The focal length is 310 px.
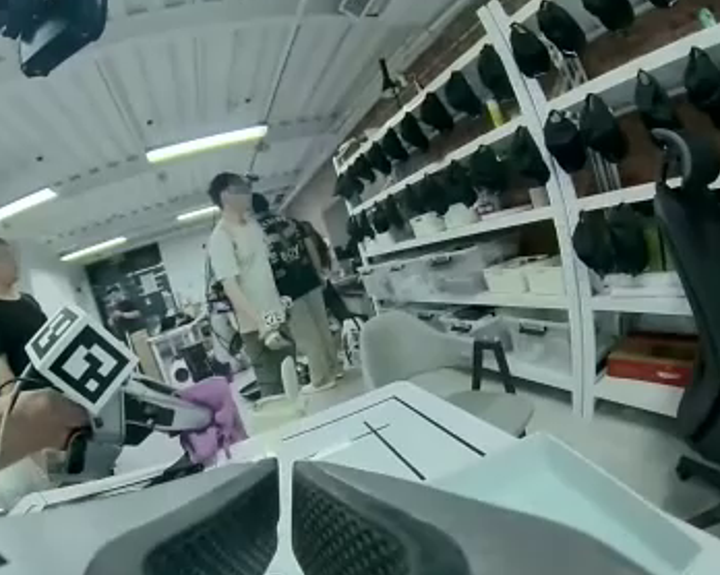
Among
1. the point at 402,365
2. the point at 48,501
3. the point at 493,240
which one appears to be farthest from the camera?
the point at 493,240

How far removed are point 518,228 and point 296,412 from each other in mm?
1926

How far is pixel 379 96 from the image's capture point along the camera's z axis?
320.5cm

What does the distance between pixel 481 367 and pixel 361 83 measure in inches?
135.62

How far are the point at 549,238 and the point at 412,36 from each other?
6.635 feet

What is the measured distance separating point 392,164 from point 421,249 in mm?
713

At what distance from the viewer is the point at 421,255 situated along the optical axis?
260.5cm

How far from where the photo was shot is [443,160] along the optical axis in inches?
74.03

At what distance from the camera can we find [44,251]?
10.410 feet

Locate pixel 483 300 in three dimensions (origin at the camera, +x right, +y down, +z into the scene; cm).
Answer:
(77.4, 7.8, 195.9)

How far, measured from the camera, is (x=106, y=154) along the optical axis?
2582 millimetres

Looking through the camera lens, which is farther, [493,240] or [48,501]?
[493,240]

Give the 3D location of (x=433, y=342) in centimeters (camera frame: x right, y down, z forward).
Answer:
(29.5, 21.4, 124.2)

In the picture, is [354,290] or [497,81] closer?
[497,81]

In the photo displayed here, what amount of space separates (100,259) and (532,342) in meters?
5.333

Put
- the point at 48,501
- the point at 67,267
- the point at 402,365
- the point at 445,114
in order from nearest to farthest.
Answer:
the point at 48,501, the point at 402,365, the point at 445,114, the point at 67,267

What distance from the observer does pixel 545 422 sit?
148.4 cm

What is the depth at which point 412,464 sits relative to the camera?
1.199 ft

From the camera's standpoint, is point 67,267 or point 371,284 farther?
point 67,267

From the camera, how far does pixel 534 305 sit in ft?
5.366

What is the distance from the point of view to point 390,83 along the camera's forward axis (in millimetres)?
2263

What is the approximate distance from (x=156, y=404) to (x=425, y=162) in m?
2.331

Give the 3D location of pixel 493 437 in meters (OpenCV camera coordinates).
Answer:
(0.181, 0.190, 0.380)
